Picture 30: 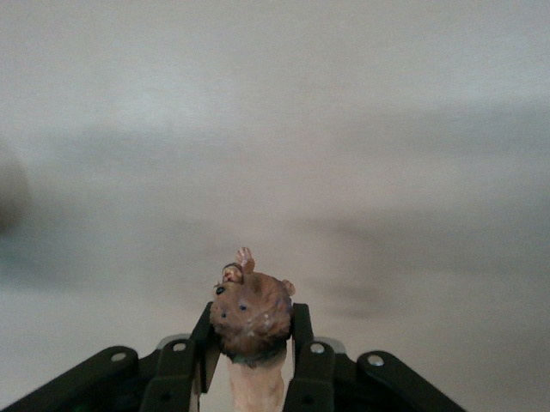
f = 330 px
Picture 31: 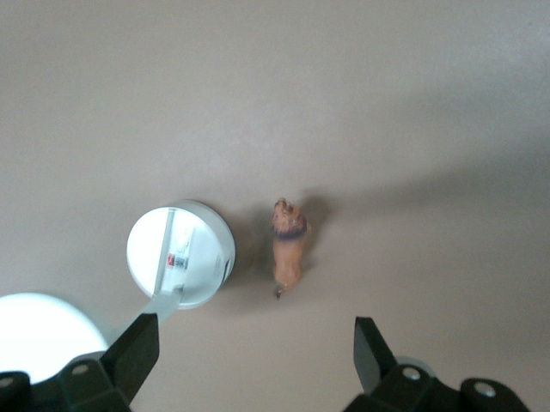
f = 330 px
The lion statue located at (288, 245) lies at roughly 12.1 inches from the camera.
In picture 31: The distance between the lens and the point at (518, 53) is 11.4 inches.
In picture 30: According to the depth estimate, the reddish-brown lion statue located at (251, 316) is 4.7 inches from the camera.
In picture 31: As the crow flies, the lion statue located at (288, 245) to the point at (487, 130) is 8.4 inches.
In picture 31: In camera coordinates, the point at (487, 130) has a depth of 12.1 inches.
